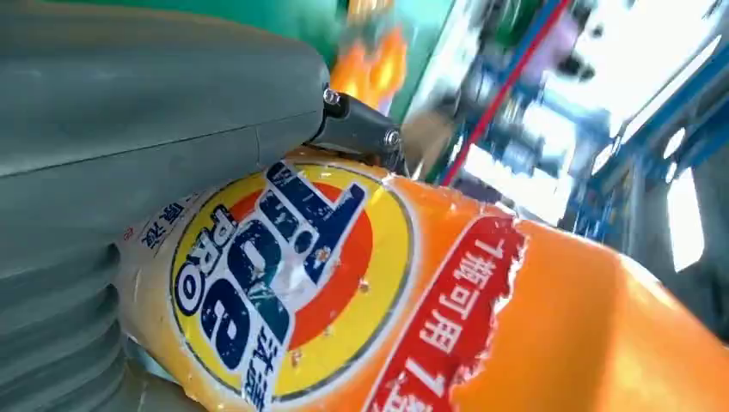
From where this photo was taken, how far away is the spot at x=300, y=34?
=> Relative to the camera, the spot at x=300, y=34 sits at a depth of 42.6 cm.
For this image, is the spot at x=355, y=87 less than 20 cm away from the camera? Yes or no?
=> No.
In the actual world, the spot at x=300, y=34 is how far from the spot at x=355, y=87?
=> A straight line from the spot at x=300, y=34 to the spot at x=355, y=87 would be 10.8 cm long.
